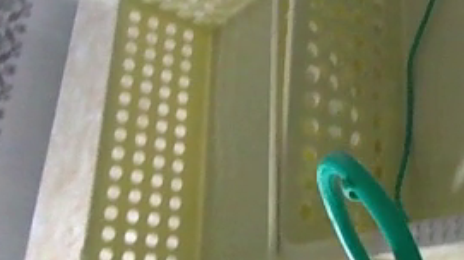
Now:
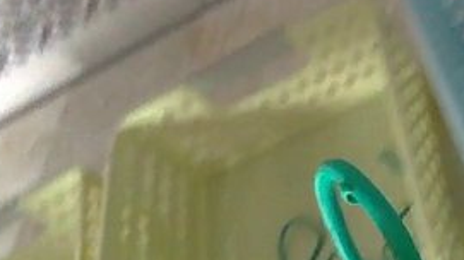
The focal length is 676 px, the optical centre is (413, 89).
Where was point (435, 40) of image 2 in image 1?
out of view
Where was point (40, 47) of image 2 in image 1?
out of view
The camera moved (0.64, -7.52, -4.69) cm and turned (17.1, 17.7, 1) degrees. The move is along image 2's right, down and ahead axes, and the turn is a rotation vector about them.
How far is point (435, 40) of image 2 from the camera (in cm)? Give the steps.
Same point in image 1: out of view, so can't triangulate
Estimated depth ≈ 39.0 cm
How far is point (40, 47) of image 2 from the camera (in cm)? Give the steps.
Same point in image 1: out of view, so can't triangulate
Estimated depth ≈ 65.9 cm
